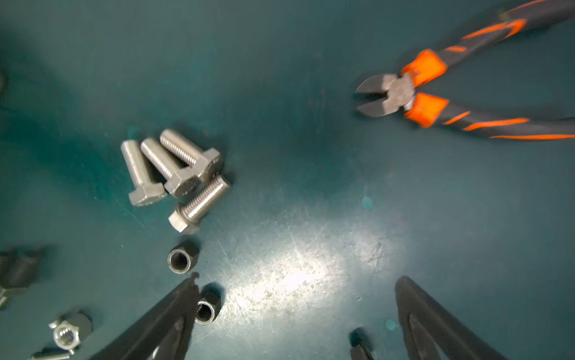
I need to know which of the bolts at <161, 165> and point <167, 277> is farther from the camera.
point <167, 277>
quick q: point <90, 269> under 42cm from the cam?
yes
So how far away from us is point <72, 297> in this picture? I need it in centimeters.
roughly 21.0cm
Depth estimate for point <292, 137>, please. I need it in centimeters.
roughly 17.2cm
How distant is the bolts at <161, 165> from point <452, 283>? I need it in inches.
roughly 10.2in
